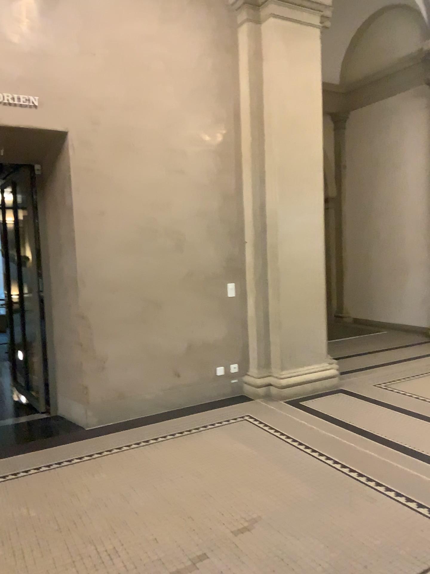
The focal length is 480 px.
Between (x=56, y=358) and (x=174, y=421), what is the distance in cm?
134

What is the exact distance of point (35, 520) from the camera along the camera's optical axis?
112 inches

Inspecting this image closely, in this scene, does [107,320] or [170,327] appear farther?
[170,327]

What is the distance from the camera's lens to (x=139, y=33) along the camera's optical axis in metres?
4.50

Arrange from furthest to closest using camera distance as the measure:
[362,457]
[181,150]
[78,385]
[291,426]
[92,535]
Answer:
[181,150] > [78,385] > [291,426] > [362,457] > [92,535]

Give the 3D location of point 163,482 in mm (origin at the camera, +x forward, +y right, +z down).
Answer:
(3256, -346, 1377)

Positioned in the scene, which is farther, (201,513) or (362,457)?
(362,457)

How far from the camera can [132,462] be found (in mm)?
3588

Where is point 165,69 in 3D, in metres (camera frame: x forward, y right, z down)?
(4.64, -0.47, -2.06)

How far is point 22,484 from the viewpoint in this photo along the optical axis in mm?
3307

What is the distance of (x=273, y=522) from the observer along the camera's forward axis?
2738mm

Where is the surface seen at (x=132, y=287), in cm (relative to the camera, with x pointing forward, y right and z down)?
(460, -79, 6)

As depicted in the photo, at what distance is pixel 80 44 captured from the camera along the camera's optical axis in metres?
4.25

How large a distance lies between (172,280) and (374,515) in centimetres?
280

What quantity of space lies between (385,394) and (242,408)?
151cm

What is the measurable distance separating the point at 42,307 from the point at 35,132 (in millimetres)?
1631

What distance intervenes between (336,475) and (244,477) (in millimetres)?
630

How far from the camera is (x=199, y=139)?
4855 mm

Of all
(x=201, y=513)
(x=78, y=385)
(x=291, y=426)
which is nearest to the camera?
(x=201, y=513)

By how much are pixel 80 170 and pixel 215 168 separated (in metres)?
1.39

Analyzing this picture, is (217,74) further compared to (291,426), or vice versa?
(217,74)

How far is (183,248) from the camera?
484 cm

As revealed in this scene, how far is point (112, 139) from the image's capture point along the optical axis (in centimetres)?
443
